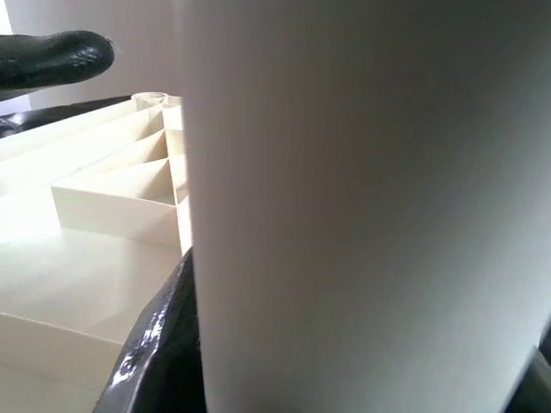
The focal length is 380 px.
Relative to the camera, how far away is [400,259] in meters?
0.05

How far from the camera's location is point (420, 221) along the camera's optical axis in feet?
0.17

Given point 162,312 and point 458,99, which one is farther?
point 162,312

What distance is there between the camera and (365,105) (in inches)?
1.79

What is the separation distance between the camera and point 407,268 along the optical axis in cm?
5.4

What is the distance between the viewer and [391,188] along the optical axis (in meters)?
0.05

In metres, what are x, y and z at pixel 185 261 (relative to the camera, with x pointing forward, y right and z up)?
(0.074, -0.018, -0.011)

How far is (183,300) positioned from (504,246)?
0.171ft

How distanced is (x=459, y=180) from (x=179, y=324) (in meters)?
0.05

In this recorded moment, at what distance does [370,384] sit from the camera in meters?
0.06

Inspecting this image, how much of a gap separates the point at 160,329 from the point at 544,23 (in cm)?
6.8

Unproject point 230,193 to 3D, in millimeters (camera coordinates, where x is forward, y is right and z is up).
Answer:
(56, -7, 2)

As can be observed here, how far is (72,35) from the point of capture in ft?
0.44

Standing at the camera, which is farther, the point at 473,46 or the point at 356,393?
the point at 356,393

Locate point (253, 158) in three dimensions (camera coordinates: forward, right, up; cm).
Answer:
(5.3, -0.3, 0.7)

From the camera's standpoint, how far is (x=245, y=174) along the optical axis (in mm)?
54

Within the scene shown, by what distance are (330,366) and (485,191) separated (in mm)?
36

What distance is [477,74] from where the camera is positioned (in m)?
0.04

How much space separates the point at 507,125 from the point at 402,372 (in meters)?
0.04
